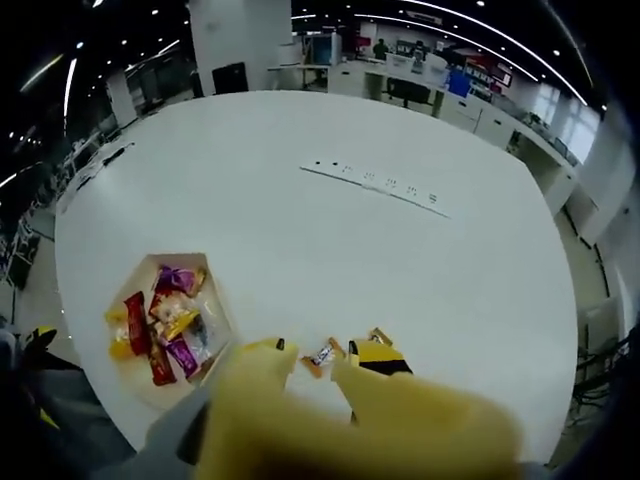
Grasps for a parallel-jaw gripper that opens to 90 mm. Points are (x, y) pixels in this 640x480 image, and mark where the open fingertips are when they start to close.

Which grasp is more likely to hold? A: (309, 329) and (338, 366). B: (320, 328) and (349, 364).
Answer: B

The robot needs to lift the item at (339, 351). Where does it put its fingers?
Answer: [[319, 329], [351, 363]]

